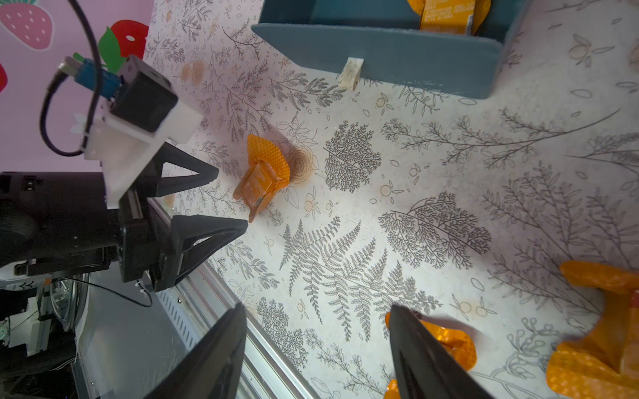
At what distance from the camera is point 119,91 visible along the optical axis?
140mm

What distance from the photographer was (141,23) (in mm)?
516

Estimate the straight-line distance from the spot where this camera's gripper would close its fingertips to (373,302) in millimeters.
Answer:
117

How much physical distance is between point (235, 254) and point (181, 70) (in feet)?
1.062

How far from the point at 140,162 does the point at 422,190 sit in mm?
211

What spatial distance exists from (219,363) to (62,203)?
16.3cm

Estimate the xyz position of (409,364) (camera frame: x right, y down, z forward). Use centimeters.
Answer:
(3.3, 5.6, 7.9)

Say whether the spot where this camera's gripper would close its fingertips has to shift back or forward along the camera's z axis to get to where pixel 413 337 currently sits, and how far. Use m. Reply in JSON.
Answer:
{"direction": "back", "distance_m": 0.020}

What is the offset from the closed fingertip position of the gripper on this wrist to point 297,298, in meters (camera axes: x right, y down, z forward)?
(-0.019, 0.052, 0.145)

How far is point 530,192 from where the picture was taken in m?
0.143

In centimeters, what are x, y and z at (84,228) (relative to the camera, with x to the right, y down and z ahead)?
(-15.9, 2.1, 15.5)

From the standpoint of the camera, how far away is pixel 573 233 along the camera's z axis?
131 mm

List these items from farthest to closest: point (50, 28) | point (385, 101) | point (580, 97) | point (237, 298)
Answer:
point (50, 28) > point (237, 298) > point (385, 101) > point (580, 97)

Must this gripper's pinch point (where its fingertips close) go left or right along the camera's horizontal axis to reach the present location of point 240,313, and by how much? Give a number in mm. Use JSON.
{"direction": "left", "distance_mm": 31}

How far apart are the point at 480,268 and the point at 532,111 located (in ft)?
0.331

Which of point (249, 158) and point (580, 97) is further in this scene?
point (249, 158)

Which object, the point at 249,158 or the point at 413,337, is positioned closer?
the point at 413,337

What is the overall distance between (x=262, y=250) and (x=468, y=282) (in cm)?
20.5

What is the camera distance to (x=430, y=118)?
17.6 centimetres

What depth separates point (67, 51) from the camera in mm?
452

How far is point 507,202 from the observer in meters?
0.148

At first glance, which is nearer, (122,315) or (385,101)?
(385,101)

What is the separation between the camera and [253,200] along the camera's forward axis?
256mm

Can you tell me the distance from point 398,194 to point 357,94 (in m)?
0.095

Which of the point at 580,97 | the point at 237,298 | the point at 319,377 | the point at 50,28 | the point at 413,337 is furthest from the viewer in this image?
the point at 50,28

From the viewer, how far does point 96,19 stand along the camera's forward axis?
0.464 m

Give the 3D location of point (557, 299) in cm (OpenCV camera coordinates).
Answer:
(14.5, 5.8, 13.4)
